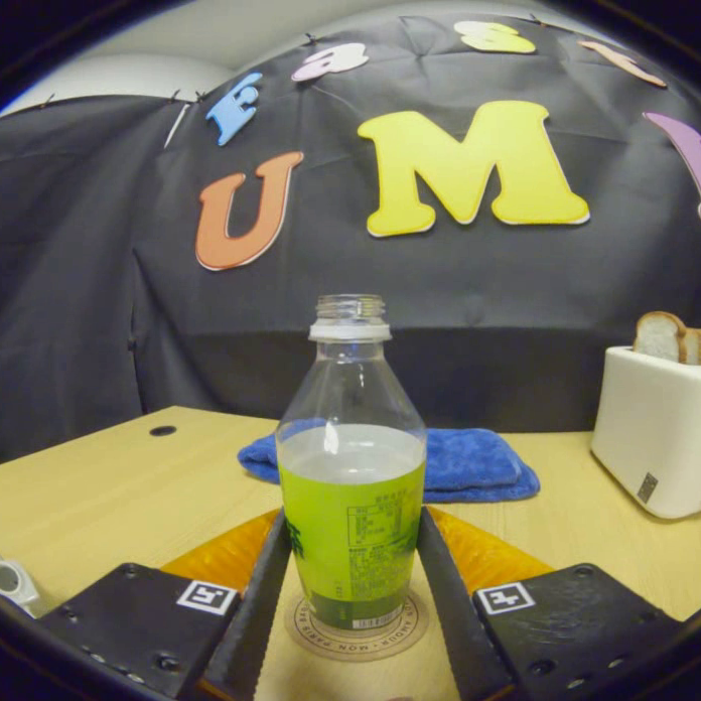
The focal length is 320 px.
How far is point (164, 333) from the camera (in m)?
0.765
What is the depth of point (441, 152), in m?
0.411
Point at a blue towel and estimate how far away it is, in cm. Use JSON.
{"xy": [474, 471], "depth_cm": 32.5}
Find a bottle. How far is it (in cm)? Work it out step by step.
Position in the image: (349, 431)
Endpoints: (278, 461), (424, 461)
Apparent size = 424 − 278 = 146 px
Physical size ≈ 5.2 cm
Depth = focal length × physical size ÷ apparent size = 320 × 5.2 ÷ 146 = 11.4 cm
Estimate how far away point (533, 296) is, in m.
0.394
